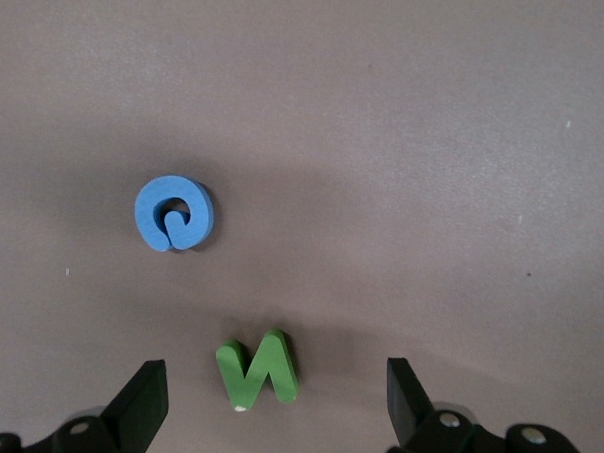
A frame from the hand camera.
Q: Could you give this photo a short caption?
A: Two colorful letters near a gripper
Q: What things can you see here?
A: Blue letter, green letter, two black gripper fingers
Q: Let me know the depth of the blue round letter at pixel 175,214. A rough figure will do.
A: Around 16 cm.
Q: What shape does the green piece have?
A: It has a zigzag shape, like a letter M or W.
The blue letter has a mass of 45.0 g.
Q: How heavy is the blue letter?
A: The blue letter has a mass of 45.0 g.
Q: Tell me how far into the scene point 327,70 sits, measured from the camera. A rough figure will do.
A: Around 16 cm.
